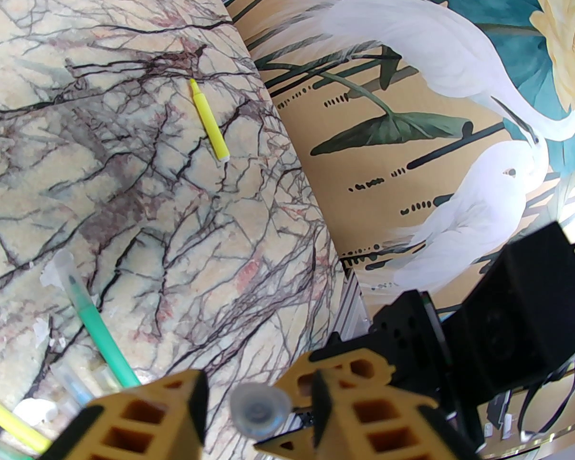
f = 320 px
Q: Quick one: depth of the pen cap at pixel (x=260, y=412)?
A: 11.0 cm
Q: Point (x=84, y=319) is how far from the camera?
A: 19.0 cm
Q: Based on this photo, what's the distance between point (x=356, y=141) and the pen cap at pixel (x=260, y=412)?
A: 60.8 cm
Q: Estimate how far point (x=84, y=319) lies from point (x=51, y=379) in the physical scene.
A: 5.6 cm
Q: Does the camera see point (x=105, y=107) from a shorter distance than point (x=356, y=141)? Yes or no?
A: Yes
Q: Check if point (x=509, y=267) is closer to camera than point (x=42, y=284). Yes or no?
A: Yes
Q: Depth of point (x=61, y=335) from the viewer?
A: 17.7 cm
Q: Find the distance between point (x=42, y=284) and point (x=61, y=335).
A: 4.0 cm
